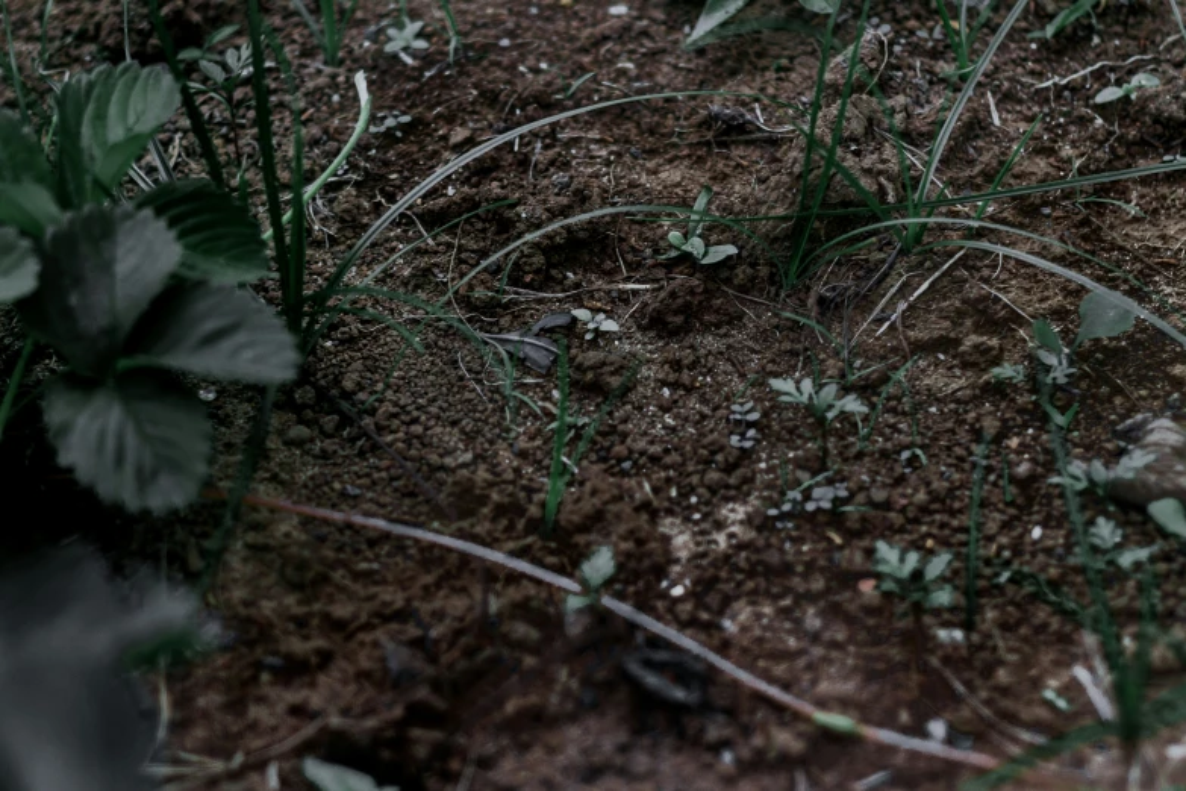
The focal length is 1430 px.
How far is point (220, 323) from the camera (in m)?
0.458
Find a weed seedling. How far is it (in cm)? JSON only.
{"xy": [914, 584], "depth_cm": 49.4}
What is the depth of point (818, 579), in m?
0.500
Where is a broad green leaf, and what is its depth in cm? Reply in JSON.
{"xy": [215, 337], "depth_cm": 45.7}
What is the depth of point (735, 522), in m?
0.517
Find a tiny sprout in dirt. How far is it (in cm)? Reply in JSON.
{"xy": [820, 403], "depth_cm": 53.1}
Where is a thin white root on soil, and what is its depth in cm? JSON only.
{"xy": [642, 625], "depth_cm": 48.3}
